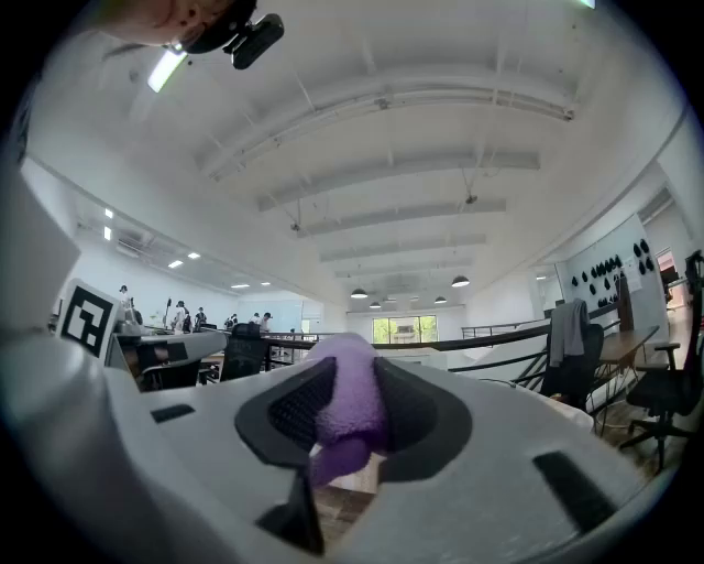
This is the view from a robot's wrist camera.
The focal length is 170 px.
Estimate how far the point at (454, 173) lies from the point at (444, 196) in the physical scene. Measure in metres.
0.73
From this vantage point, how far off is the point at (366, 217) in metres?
3.92
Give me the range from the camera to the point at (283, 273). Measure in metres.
4.19
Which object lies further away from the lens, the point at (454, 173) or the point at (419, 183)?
point at (419, 183)
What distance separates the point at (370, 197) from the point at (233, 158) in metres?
2.55
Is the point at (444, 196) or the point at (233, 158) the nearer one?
point at (233, 158)
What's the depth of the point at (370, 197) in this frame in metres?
3.25
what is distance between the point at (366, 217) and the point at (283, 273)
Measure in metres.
2.59
